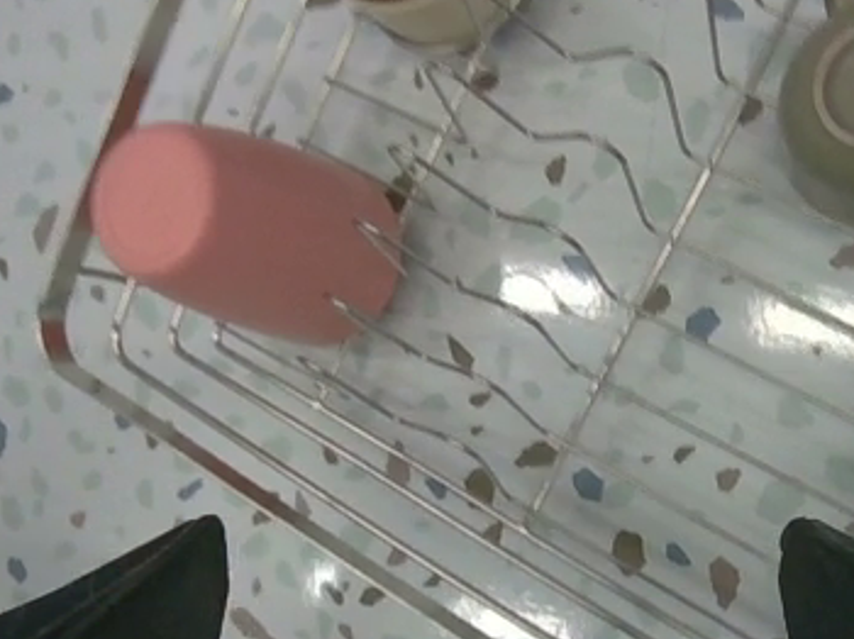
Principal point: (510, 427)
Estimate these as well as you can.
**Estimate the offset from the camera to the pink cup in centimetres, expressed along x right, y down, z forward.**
(-9.1, -6.7, 31.5)

